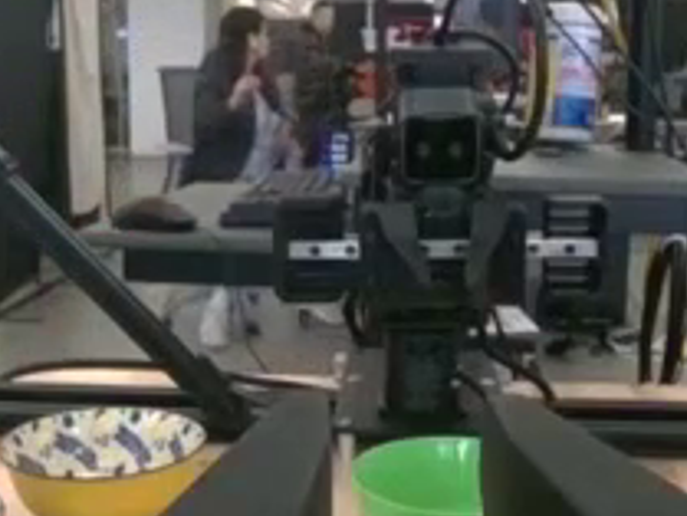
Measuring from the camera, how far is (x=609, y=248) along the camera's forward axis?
620mm

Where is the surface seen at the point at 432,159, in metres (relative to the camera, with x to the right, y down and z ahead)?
(0.049, -0.056, 0.606)

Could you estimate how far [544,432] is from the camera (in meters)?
0.095

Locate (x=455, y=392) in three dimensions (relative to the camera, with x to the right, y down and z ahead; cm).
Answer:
(7.8, 9.6, 76.4)

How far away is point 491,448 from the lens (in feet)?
0.329

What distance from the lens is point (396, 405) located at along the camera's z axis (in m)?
0.763

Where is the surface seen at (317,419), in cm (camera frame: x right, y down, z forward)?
(-0.3, 1.5, 9.9)

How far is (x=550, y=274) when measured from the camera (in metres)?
0.613

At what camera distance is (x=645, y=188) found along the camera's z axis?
1.214 m

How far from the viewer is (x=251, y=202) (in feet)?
4.387

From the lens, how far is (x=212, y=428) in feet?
2.532

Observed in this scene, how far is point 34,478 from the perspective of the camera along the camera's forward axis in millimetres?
579

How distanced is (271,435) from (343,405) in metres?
0.693
